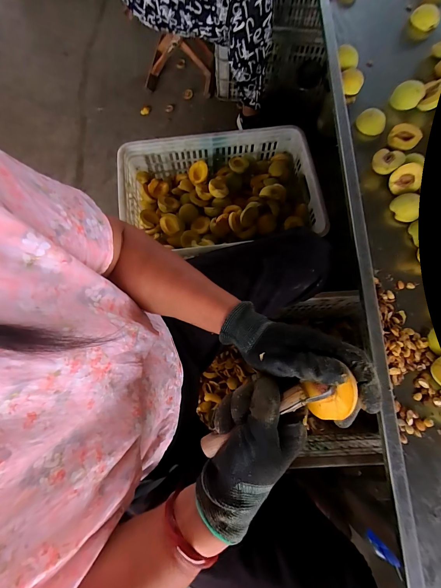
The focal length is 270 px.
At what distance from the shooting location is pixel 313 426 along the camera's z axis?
71.6 cm

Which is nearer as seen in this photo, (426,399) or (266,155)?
(426,399)

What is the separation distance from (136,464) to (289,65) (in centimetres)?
111.8

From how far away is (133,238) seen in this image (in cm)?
33.6

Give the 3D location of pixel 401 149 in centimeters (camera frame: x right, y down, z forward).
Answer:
(36.7, -29.4, 55.8)

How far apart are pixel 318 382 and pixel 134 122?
1.215 m

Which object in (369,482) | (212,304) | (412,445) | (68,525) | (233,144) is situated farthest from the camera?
(233,144)

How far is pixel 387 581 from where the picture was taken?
26.78 inches

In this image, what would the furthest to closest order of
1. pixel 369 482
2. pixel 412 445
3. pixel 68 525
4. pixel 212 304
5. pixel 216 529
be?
pixel 369 482, pixel 412 445, pixel 212 304, pixel 216 529, pixel 68 525

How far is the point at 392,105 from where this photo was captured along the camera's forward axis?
0.613 meters

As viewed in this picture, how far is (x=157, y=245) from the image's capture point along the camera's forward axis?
1.110ft

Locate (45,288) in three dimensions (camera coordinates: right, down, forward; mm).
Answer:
(-135, -4, 211)

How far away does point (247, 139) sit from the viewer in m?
0.775

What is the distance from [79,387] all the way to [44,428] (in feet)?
0.117

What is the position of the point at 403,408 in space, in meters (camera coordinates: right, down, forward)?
(0.297, 0.187, 0.446)

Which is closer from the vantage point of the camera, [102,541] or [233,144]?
[102,541]

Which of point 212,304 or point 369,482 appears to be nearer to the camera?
point 212,304

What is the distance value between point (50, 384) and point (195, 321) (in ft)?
0.537

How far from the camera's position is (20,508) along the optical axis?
18.9 centimetres

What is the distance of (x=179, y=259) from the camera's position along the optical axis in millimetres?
334

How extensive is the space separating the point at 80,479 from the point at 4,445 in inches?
3.03

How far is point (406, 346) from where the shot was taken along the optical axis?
17.81 inches

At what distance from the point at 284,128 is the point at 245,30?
25.9 centimetres
